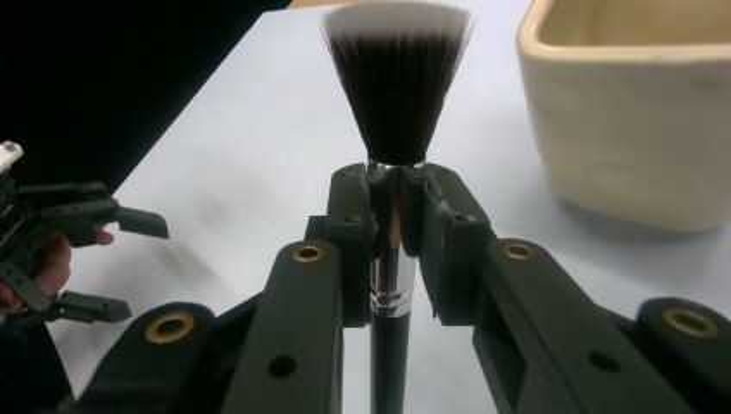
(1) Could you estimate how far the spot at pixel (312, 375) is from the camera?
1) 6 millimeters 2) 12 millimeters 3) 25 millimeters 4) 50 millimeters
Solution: 4)
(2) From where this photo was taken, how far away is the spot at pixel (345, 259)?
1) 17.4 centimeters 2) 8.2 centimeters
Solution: 2)
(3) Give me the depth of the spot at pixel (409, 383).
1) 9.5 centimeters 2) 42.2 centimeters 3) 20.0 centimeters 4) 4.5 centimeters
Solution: 3)
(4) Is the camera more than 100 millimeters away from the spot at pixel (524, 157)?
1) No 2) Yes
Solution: 2)
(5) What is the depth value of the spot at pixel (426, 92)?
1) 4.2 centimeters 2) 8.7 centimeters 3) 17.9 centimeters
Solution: 2)
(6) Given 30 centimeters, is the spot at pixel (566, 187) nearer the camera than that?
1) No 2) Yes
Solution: 2)
